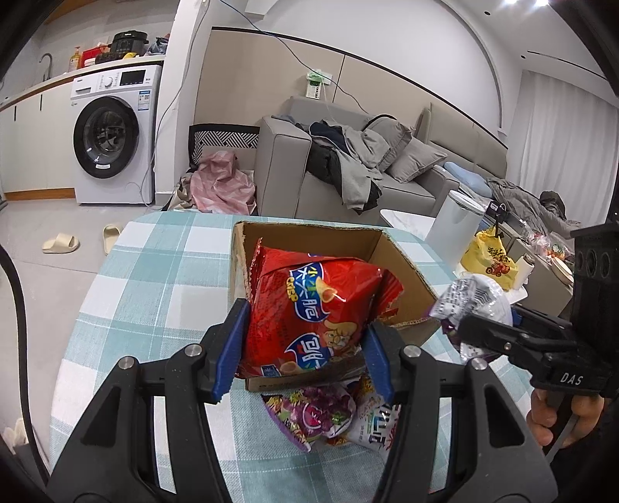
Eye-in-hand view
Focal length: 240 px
Judging by eye, the spot at pixel <320, 40> is 1.7m from the camera.
As for the spot at pixel <250, 147> and the spot at pixel <267, 386>, the farther away is the spot at pixel <250, 147>.
From the lens, the spot at pixel <221, 312> is about 0.4m away.
Along the camera's viewing axis, the spot at pixel <434, 103> is 2.3m out.
